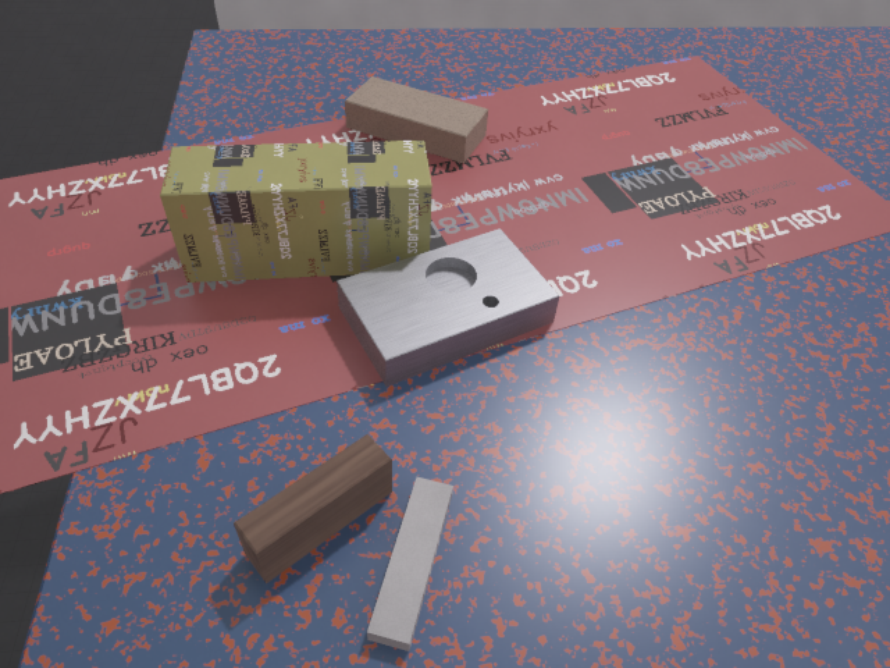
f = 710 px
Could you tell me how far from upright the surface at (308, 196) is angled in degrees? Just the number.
2
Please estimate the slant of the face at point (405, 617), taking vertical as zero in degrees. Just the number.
90
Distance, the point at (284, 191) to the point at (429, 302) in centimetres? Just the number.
9
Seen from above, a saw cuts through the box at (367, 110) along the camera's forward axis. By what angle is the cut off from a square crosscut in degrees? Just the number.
25
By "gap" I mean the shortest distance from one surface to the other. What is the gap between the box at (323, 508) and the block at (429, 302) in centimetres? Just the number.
5
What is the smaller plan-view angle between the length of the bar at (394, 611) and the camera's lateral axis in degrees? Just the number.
76
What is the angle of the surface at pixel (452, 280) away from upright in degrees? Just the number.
90
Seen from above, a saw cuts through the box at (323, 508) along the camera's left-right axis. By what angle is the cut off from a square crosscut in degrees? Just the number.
46
